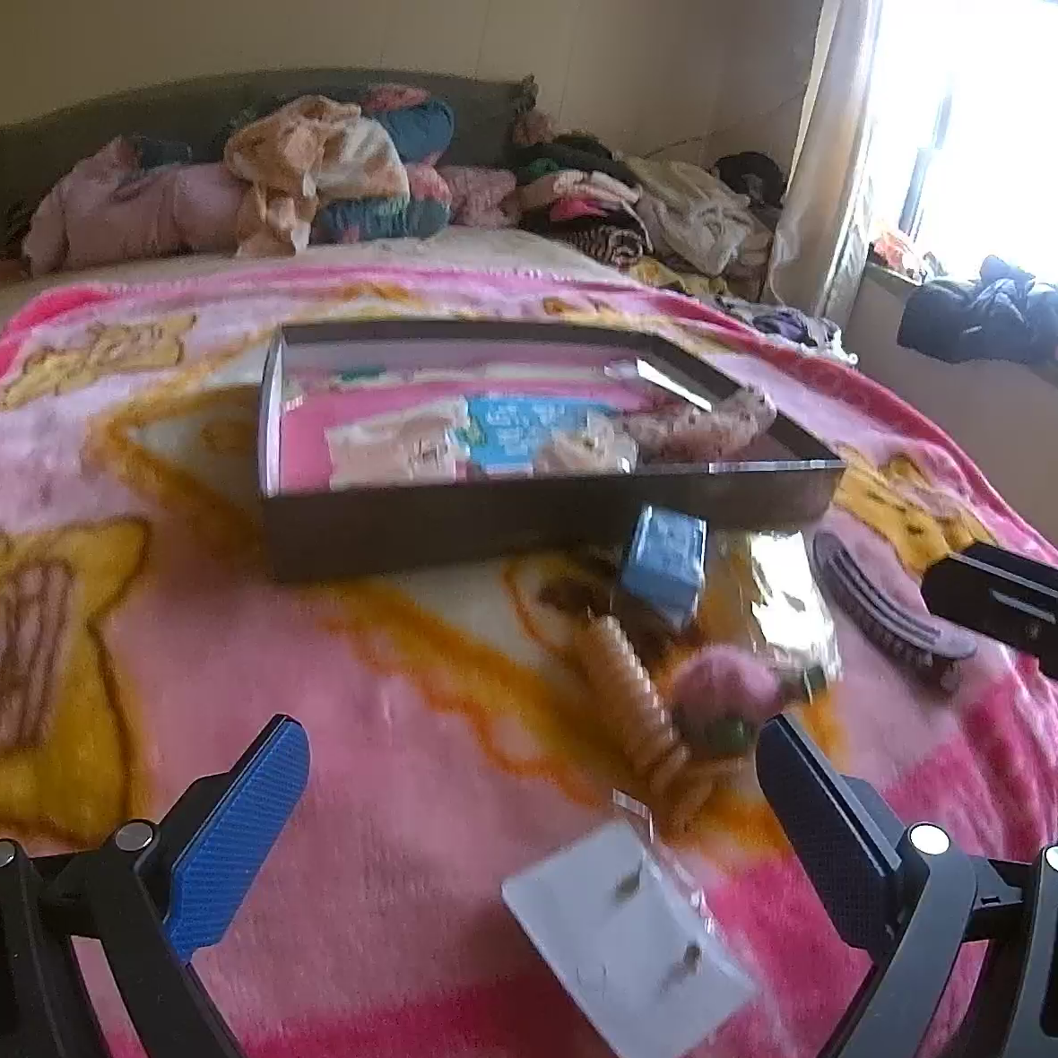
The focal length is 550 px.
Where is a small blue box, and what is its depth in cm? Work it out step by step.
Location: (662, 572)
Edge pixels: (626, 553), (704, 578)
Apparent size = sqrt((704 - 626)^2 + (578 - 553)^2) = 82 px
Actual size: about 3.0 cm
Depth = focal length * actual size / apparent size = 550 * 3.0 / 82 = 20.1 cm
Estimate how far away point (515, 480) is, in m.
0.198
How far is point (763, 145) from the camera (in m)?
1.596
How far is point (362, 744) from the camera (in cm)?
14.9
